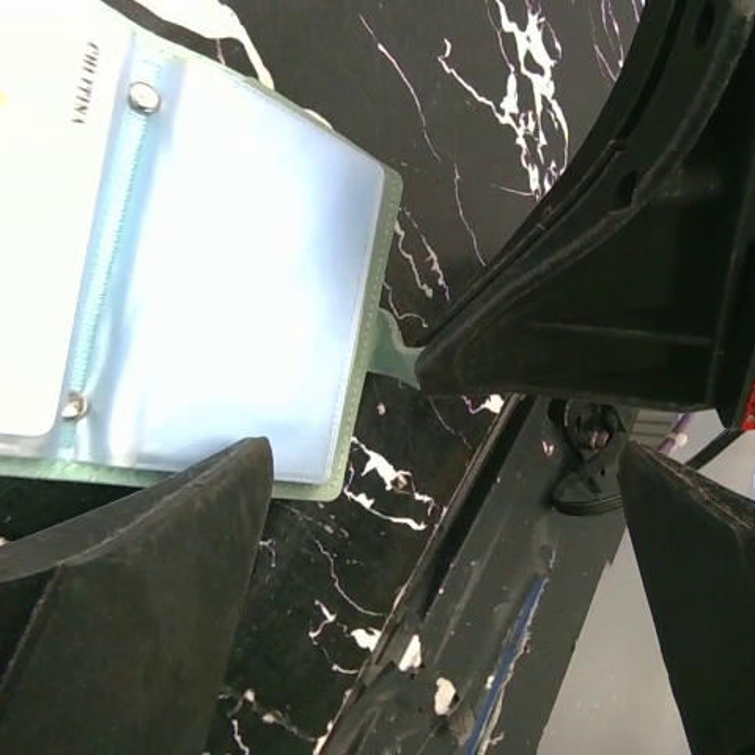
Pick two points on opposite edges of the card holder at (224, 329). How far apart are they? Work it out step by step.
True size ≈ 10.1 cm
Opposite edges: (139, 484), (300, 110)
Apparent size = √((300 − 139)² + (484 − 110)²) = 407 px
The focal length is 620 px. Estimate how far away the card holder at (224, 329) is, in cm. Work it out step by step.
Distance = focal length × true size / apparent size = 620 × 10.1 / 407 = 15.4 cm
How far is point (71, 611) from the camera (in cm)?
7.1
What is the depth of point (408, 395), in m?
0.219
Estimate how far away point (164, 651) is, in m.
0.094
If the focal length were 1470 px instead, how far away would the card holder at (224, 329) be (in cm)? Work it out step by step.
Distance = focal length × true size / apparent size = 1470 × 10.1 / 407 = 36.5 cm
